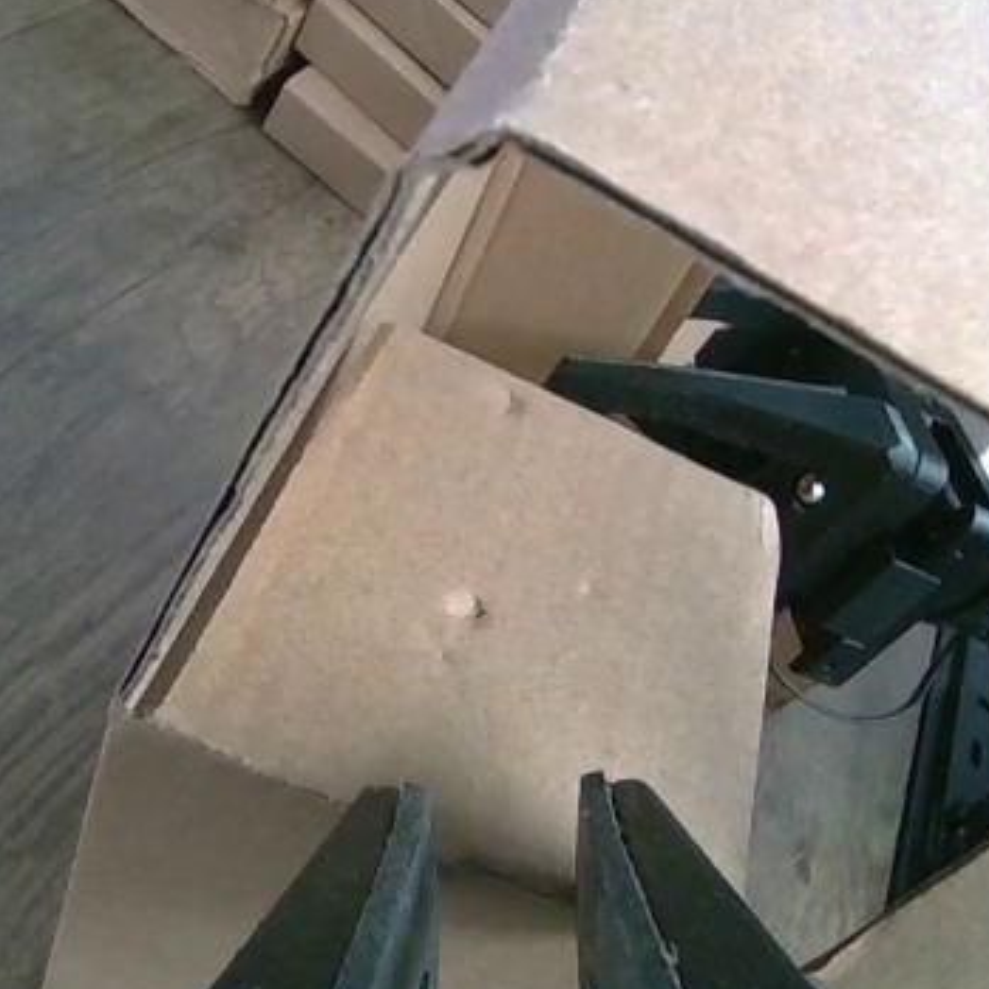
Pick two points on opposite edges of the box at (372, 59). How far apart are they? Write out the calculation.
True size ≈ 3.4 cm
Opposite edges: (342, 93), (390, 40)
Size in pixels = √((390 − 342)² + (93 − 40)²) = 72 px
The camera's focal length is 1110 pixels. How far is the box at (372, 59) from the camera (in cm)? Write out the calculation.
Depth = focal length × true size / size in pixels = 1110 × 3.4 / 72 = 52.4 cm
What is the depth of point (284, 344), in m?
0.470
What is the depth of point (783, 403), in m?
0.245
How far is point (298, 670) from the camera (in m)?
0.113
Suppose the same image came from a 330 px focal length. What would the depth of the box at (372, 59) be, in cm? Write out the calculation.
Depth = focal length × true size / size in pixels = 330 × 3.4 / 72 = 15.6 cm
